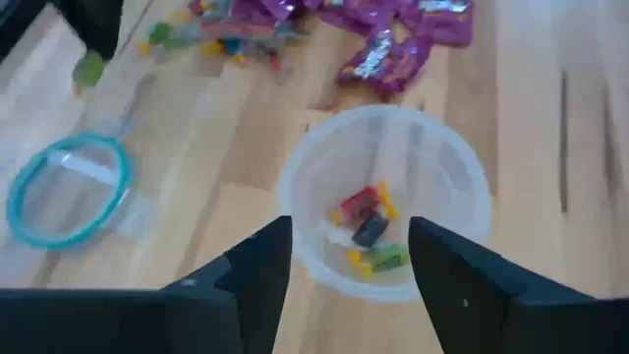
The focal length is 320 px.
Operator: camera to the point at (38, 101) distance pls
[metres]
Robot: Around 0.321 metres.
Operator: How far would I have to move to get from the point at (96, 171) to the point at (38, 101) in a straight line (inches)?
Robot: Around 5.0 inches.
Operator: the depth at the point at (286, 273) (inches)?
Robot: Around 3.6 inches.
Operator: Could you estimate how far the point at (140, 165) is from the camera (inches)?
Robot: Around 10.9 inches.
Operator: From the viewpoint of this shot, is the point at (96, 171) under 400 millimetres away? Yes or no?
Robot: Yes.
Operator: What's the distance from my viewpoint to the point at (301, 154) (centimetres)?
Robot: Around 17.8 centimetres.
